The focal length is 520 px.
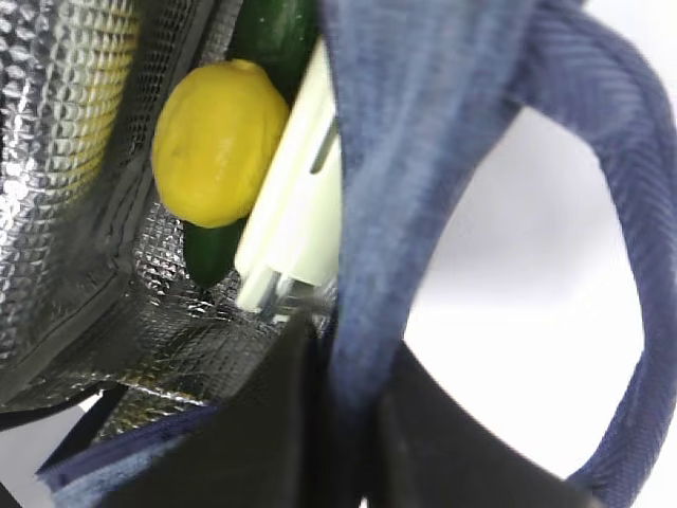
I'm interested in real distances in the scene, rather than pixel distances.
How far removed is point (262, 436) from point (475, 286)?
0.613 ft

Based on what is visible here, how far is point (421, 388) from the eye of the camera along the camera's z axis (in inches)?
3.29

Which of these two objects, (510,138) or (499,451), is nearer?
(499,451)

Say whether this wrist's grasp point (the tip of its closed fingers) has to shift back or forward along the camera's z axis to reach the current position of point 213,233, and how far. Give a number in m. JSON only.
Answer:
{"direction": "forward", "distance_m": 0.101}

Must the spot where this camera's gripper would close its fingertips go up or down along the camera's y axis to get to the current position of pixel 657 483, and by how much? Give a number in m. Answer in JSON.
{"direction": "down", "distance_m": 0.076}

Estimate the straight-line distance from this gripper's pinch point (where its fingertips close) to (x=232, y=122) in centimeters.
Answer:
9.4

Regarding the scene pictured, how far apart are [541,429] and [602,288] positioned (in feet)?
0.227

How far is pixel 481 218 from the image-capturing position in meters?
0.239

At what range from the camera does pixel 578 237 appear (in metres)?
0.221

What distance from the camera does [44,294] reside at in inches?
7.22

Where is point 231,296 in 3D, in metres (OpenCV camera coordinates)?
(-0.056, 0.032, 0.267)

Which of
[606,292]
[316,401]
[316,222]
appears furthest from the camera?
[606,292]

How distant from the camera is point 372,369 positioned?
0.295ft

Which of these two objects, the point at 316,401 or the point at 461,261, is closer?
the point at 316,401

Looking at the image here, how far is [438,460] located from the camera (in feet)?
0.212

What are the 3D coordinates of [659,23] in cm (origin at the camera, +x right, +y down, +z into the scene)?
(12.4, -8.2, 20.3)

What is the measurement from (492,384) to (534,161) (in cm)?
10.3

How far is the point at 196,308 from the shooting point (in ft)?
0.864

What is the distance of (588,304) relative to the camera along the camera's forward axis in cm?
22.0

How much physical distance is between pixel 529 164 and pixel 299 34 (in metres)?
0.113

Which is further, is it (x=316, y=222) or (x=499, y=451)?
(x=316, y=222)

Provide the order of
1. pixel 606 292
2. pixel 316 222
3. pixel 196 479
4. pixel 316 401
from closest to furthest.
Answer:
pixel 196 479 → pixel 316 401 → pixel 316 222 → pixel 606 292

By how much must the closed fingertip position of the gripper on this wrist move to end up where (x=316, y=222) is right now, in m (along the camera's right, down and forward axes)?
(-0.006, -0.029, 0.033)

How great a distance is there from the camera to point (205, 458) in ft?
0.215

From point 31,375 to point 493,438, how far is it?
0.592 feet

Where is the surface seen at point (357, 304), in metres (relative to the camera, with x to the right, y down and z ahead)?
(0.003, 0.014, 0.101)

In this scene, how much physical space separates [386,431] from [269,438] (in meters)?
0.016
